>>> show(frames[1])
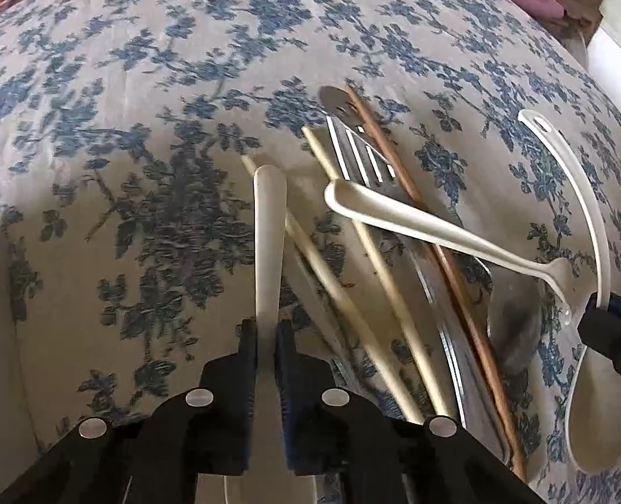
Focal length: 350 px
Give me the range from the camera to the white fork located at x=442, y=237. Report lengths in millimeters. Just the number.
127
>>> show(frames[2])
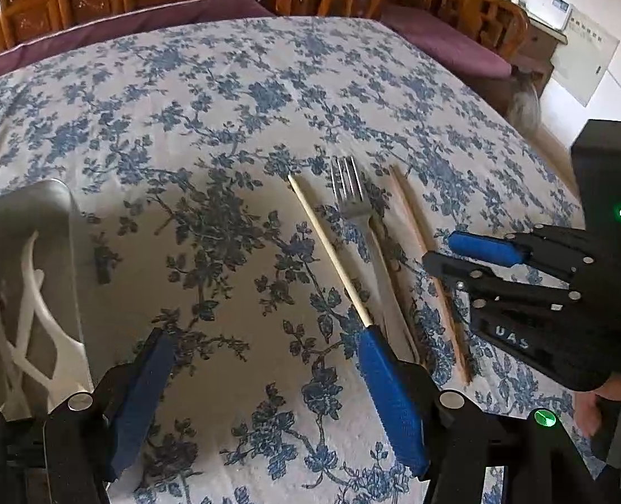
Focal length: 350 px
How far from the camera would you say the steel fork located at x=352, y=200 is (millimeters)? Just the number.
280
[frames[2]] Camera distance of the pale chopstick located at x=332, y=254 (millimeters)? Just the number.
249
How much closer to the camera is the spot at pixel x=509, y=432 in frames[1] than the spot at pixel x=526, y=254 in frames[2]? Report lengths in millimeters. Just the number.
86
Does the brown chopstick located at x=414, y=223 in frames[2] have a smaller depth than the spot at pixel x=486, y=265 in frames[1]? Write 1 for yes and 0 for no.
0
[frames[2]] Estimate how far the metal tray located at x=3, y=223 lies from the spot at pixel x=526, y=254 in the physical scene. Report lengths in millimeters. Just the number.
373
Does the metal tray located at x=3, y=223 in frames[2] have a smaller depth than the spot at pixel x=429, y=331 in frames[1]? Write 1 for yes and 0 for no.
0
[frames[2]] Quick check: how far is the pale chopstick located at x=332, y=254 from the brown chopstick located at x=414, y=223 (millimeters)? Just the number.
84
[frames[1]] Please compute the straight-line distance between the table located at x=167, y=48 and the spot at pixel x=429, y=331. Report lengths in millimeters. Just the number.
236
